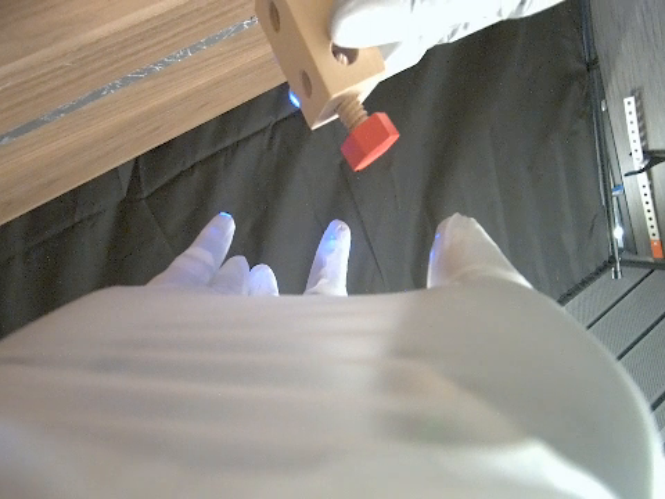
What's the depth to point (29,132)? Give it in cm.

The depth is 26.7 cm.

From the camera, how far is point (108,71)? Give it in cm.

About 25.9 cm from the camera.

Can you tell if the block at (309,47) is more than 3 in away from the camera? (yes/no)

yes

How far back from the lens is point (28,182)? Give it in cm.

I'd say 35.9 cm.

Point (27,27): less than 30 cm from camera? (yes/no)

yes

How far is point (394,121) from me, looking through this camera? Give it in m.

0.720 m, roughly.

